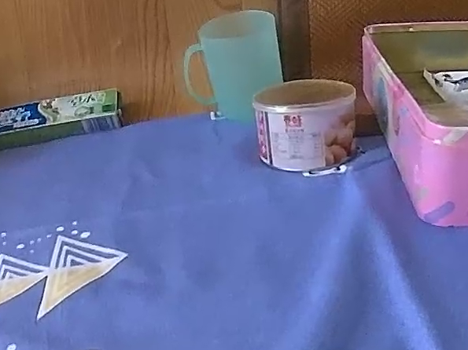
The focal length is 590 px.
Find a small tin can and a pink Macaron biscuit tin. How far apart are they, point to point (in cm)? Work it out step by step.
Small tin can: at (305, 121), depth ≈ 44.8 cm
Pink Macaron biscuit tin: at (467, 171), depth ≈ 35.8 cm
Difference in the image plane ≈ 11.1 cm
Depth difference = 44.8 - 35.8 = 9.0 cm
Distance = √(difference in the image plane² + depth difference²) = √(11.1² + 9.0²) = 14.3 cm
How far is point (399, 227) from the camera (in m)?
0.376
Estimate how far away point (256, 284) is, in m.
0.339
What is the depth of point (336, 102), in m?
0.451
